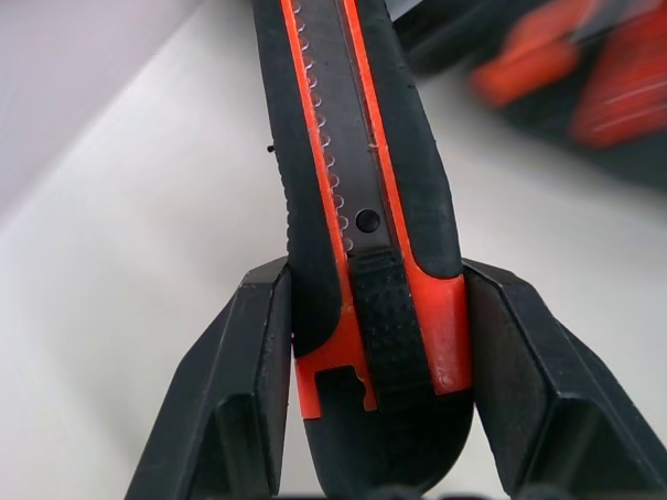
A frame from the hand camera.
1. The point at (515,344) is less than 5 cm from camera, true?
no
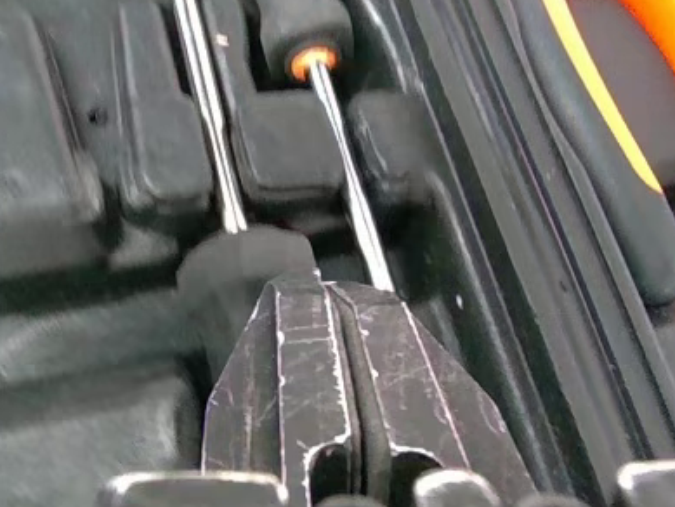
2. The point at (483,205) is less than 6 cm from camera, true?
no
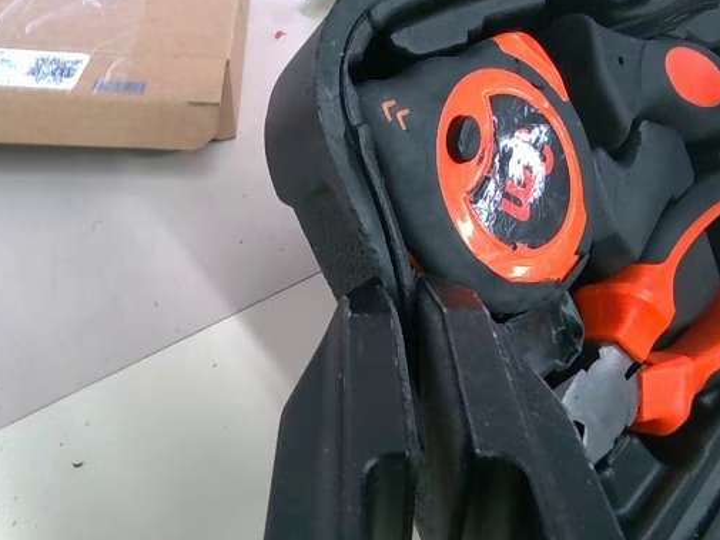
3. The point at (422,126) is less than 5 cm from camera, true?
no
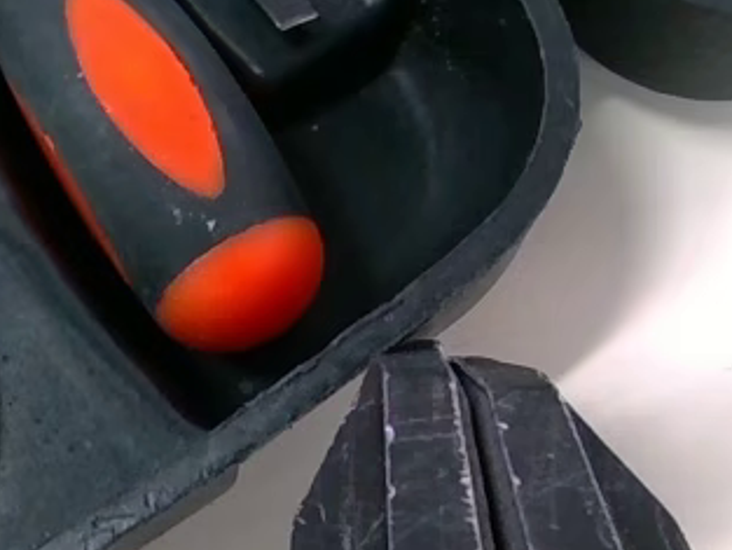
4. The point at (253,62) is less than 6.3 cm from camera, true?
no
